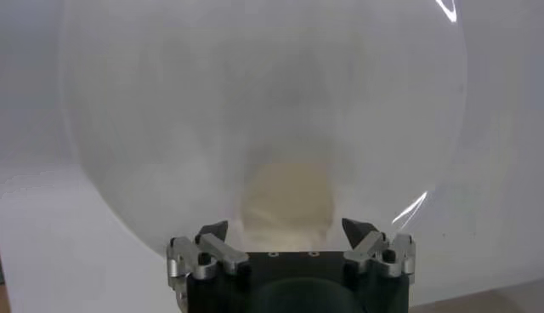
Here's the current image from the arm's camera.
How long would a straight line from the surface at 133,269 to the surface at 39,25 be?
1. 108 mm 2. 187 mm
2.
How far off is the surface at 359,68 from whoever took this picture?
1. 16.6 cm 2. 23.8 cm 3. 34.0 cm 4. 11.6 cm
2.
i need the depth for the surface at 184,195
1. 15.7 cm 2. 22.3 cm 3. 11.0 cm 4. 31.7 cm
2.
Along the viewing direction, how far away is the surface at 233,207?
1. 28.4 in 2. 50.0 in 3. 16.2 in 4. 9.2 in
4.
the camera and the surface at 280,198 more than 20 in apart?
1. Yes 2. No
2.
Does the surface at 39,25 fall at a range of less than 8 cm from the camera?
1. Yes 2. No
2.
